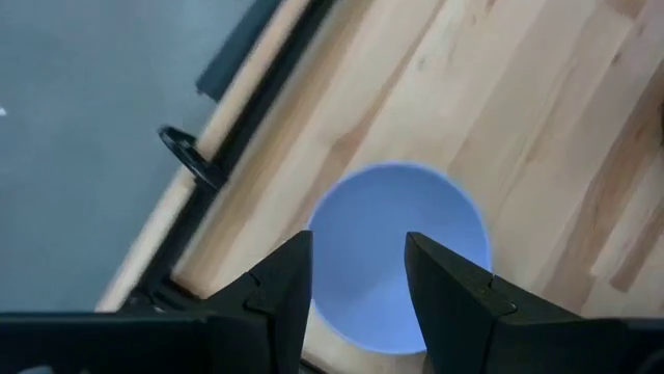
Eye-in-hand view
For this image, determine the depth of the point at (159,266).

roughly 31.1 centimeters

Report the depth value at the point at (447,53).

roughly 34.3 centimeters

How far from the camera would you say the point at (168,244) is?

roughly 31.1 centimeters

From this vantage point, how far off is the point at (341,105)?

roughly 34.0 centimeters

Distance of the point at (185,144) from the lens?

roughly 31.1 centimeters

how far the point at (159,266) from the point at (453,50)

roughly 35.8 centimeters

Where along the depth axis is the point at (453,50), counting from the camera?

roughly 34.3 centimeters

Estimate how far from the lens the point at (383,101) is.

roughly 34.1 centimeters

